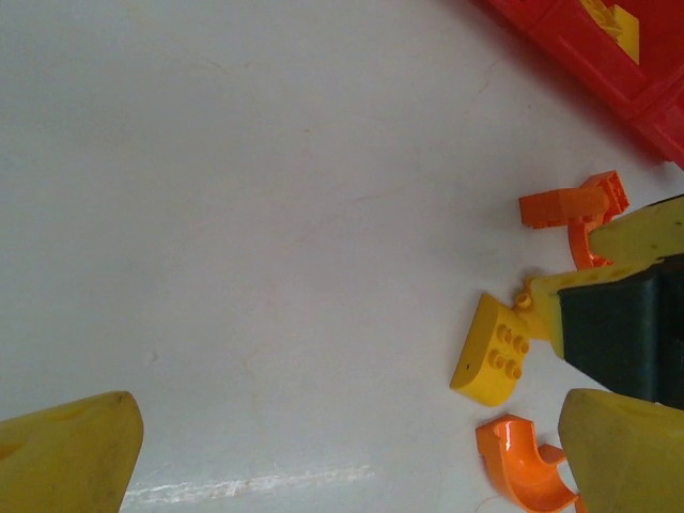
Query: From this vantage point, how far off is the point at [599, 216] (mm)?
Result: Depth: 313 millimeters.
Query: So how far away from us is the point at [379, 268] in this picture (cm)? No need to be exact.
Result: Looks like 23 centimeters.
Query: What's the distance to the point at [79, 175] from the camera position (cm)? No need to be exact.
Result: Estimated at 17 centimeters.
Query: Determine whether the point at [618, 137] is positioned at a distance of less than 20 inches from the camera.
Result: yes
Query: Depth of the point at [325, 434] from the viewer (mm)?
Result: I'd estimate 211 millimeters.
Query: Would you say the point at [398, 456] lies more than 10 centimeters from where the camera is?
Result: yes
